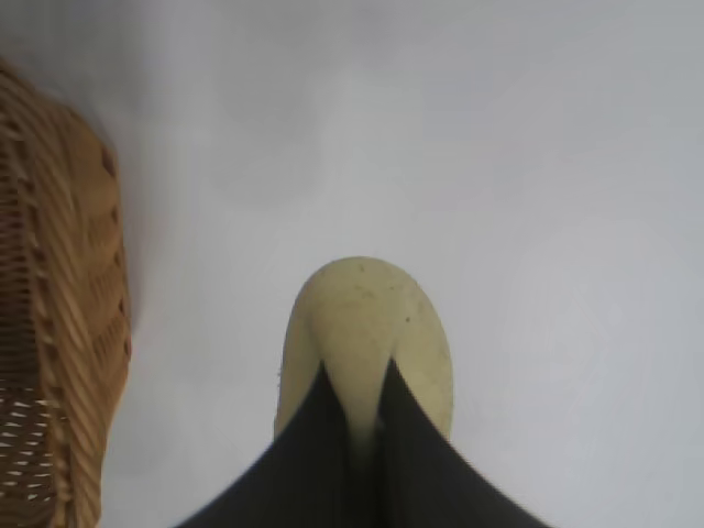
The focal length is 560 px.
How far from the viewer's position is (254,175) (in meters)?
0.253

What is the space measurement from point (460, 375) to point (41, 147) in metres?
0.197

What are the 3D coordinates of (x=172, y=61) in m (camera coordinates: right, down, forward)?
(-0.078, -0.081, 0.241)

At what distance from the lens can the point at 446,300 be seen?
262mm

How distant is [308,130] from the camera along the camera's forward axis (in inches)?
9.69

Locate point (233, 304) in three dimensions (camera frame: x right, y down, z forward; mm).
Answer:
(-58, 25, 269)

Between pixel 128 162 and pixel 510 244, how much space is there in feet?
0.576

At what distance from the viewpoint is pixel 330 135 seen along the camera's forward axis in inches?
9.69

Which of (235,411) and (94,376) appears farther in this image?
(235,411)

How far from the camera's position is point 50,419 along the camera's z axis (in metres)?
0.196

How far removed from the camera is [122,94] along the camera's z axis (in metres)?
0.246

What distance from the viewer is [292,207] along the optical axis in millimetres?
255

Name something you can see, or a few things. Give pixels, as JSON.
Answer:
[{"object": "pastry", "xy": [363, 331]}]

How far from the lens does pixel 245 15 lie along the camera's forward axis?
235 mm

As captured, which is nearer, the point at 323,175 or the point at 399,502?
the point at 399,502

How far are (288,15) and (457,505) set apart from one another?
213 mm

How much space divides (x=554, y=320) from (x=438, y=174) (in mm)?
87

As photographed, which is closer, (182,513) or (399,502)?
(399,502)
